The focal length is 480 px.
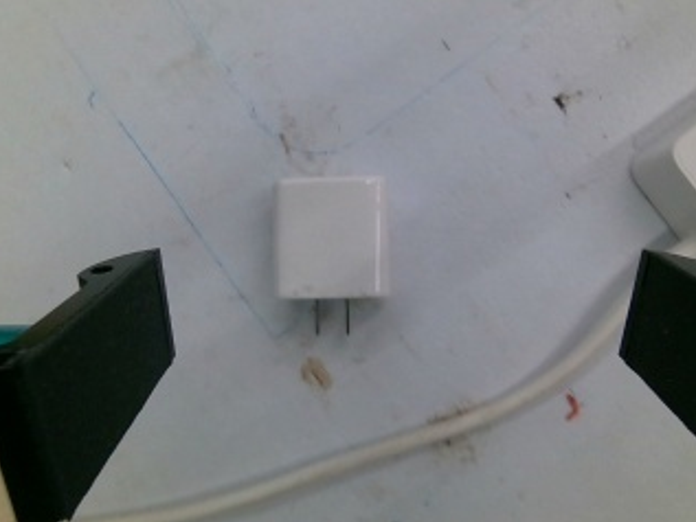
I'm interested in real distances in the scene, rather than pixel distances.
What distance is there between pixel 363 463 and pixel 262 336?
0.071 m

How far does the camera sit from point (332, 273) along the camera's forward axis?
0.188 meters

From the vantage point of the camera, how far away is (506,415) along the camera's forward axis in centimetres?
20.7

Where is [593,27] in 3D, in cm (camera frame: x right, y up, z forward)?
(11.3, 10.7, 21.6)

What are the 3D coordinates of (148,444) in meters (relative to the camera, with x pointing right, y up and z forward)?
(-0.090, -0.083, 0.215)

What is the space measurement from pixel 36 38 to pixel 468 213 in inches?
8.76

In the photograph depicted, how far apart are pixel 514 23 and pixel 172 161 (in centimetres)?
17.1

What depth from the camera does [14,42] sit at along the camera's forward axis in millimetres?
230

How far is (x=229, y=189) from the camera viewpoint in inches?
8.66

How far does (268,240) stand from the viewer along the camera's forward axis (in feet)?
0.714

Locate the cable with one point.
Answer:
(459,420)

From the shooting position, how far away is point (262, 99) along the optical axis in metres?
0.222

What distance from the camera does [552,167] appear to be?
21.2cm

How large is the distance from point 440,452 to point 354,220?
10.8 centimetres

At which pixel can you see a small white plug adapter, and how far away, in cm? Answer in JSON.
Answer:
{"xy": [330, 237], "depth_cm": 18.9}

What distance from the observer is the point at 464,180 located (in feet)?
0.703
